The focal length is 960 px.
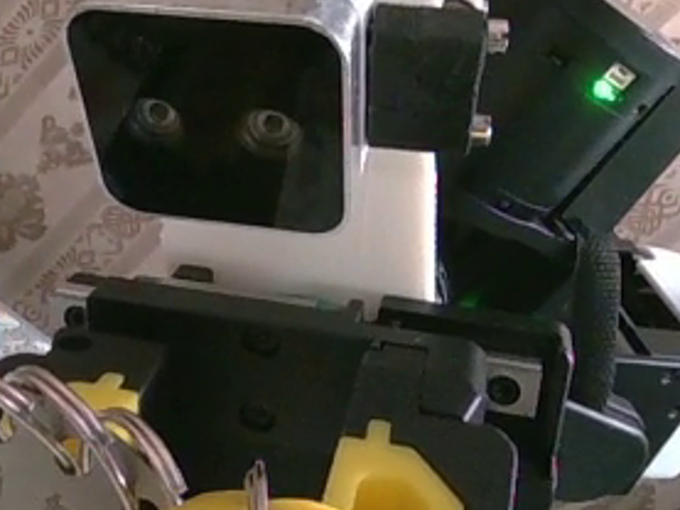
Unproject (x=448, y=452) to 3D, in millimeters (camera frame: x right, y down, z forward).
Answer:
(15, 29, 144)

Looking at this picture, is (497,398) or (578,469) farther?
(578,469)

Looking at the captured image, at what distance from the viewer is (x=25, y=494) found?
0.123 m

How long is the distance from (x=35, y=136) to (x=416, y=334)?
0.572m

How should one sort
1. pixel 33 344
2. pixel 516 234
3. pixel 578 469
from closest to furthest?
pixel 516 234 < pixel 578 469 < pixel 33 344

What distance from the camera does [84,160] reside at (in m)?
0.688

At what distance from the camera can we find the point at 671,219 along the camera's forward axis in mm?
741

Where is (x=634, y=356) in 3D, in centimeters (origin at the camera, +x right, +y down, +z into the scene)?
(8.2, 2.8, 27.9)

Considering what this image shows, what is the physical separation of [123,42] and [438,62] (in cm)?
4.5

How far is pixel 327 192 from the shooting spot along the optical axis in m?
0.151

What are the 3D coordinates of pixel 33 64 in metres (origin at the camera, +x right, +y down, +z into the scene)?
(-0.217, -0.134, 0.652)

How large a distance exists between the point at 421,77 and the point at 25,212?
61.8 cm

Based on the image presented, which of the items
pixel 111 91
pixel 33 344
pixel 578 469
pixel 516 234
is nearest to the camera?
pixel 111 91

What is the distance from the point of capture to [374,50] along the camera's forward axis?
137 millimetres

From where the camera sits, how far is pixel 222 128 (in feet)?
0.472

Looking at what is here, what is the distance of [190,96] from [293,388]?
2.16 inches

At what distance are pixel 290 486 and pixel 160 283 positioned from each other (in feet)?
0.143

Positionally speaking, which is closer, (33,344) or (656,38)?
(656,38)

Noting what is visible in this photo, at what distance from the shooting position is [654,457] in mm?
303

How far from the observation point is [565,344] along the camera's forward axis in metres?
0.178

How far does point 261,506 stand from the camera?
8.8 cm

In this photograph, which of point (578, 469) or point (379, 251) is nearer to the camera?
point (379, 251)

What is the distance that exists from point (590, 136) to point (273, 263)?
0.291 ft
